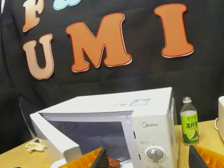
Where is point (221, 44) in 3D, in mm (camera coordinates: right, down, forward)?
(538, -219, 694)

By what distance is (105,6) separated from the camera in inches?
35.54

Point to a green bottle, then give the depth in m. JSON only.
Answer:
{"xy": [189, 121], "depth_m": 0.520}

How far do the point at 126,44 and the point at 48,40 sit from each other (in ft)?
1.601

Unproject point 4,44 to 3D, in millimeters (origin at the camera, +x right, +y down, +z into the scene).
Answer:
(-817, -301, 1047)

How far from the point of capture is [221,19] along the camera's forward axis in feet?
2.209

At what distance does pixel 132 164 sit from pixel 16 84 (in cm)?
103.9

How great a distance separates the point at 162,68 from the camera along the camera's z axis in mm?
837

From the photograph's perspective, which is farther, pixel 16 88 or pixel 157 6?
pixel 16 88

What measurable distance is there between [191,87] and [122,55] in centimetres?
41.3

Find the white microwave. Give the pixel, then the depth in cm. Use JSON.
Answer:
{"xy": [143, 128], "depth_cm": 34.7}

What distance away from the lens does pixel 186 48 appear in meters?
0.775

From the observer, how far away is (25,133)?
1068 mm

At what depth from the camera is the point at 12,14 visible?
99.9 cm

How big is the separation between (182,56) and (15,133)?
1.232 meters

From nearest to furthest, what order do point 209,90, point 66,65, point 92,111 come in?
point 92,111
point 209,90
point 66,65

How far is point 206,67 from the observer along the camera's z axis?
29.35 inches

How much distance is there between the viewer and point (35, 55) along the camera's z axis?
1.022 meters

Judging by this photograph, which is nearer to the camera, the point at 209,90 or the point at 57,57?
the point at 209,90
